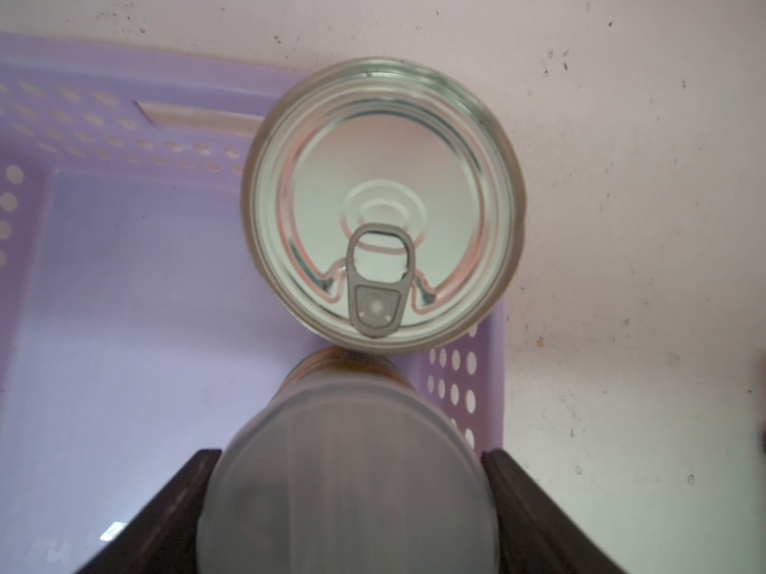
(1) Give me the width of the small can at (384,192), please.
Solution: 90 millimeters
